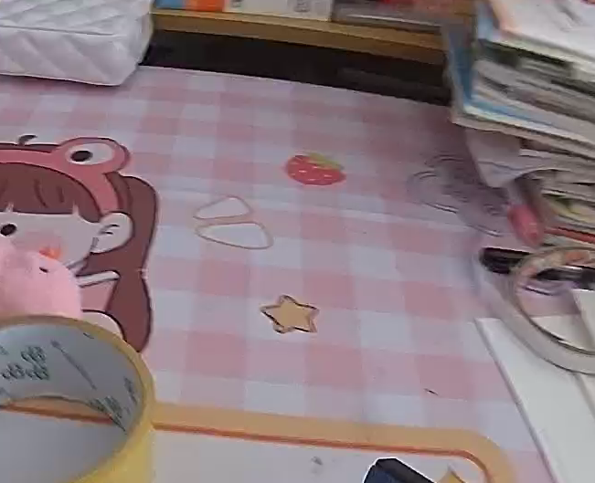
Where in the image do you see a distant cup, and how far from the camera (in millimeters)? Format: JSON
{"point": null, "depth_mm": null}

what's the real distance pixel [17, 60] to pixel [184, 349]
Measure in millimeters. A rough figure will do. Format: JSON
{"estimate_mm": 294}

